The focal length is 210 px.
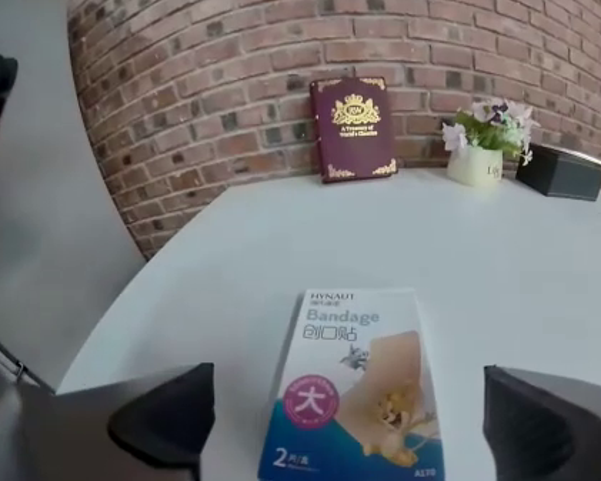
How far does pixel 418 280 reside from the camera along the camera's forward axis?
0.187 m

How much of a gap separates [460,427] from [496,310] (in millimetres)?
110

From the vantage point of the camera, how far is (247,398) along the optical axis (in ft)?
0.416

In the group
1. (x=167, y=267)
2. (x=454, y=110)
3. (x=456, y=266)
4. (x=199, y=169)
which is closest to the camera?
(x=456, y=266)

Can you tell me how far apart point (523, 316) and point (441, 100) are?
532mm

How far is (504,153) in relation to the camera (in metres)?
0.313

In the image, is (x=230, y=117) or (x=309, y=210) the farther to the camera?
(x=230, y=117)

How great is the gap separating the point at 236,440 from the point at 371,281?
0.564ft

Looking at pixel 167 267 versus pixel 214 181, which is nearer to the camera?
pixel 167 267

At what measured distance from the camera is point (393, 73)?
16.10 inches

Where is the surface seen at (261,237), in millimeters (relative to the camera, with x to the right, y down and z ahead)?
(-56, -5, 316)

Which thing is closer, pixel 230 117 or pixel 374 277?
pixel 374 277

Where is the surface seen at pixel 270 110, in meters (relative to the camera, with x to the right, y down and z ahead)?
(-0.080, -0.314, 0.495)

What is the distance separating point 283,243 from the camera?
0.291 metres

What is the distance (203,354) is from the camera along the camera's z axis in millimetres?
165

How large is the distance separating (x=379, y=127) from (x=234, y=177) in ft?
1.286

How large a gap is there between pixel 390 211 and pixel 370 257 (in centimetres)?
12.3

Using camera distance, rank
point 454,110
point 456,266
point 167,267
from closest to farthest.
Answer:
point 456,266
point 167,267
point 454,110

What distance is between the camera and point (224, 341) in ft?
0.568

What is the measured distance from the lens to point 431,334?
0.446 ft

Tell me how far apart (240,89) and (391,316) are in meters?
0.577

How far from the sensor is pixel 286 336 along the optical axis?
0.167 meters

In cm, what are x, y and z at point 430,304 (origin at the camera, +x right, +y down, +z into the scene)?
(11.2, 5.5, 16.0)
